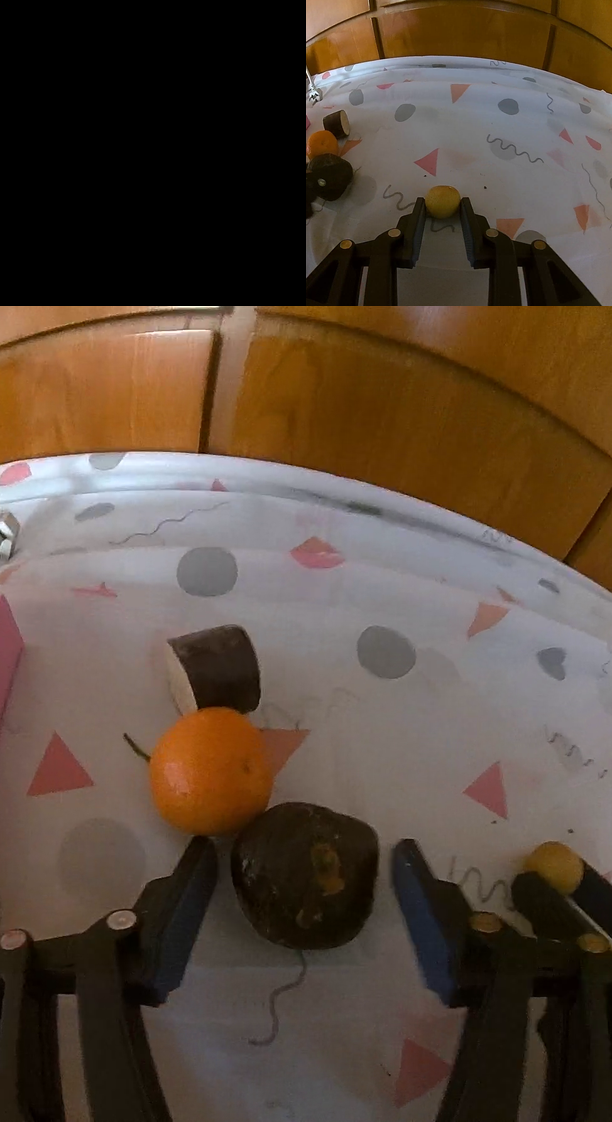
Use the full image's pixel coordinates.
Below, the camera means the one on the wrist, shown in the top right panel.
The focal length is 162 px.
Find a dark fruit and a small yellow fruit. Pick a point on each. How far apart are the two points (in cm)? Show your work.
Dark fruit: pixel (332, 176), depth ≈ 12.0 cm
Small yellow fruit: pixel (442, 204), depth ≈ 10.8 cm
Offset across the image ≈ 10.1 cm
Depth offset = 12.0 - 10.8 = 1.2 cm
Total distance = sqrt(offset across the image^2 + depth offset^2) = sqrt(10.1^2 + 1.2^2) = 10.2 cm
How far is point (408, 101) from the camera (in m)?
0.21
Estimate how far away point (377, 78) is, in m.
0.28
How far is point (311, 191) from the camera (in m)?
0.11
